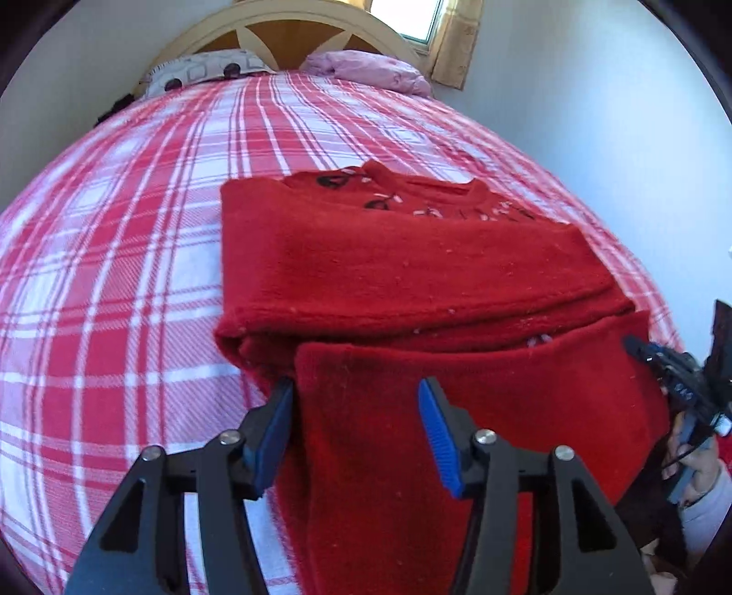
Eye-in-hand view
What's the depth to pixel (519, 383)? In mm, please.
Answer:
141
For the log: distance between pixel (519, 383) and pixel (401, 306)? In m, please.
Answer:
0.086
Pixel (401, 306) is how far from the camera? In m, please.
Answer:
0.136
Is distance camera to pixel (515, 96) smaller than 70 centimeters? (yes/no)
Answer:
No
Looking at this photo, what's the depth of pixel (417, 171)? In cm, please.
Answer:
33.2
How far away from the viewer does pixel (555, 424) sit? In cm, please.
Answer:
13.6
